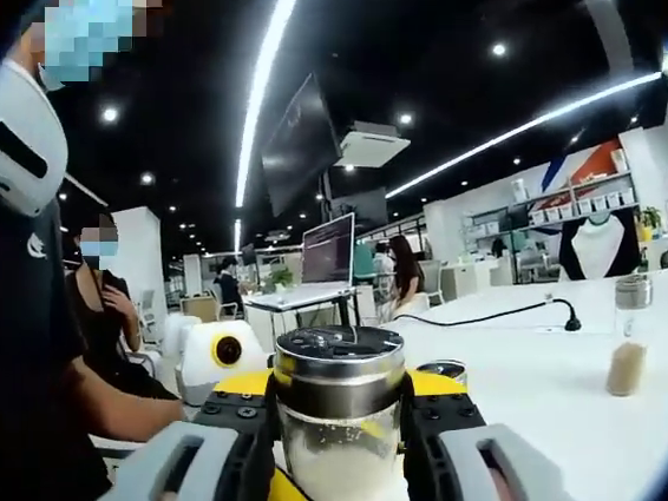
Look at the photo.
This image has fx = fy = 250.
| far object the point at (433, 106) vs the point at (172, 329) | The point at (433, 106). |
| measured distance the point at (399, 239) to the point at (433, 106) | 2.0m. |
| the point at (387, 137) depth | 2.9m. |
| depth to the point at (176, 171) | 3.4m. |
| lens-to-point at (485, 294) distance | 0.9m. |
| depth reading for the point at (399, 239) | 2.5m. |
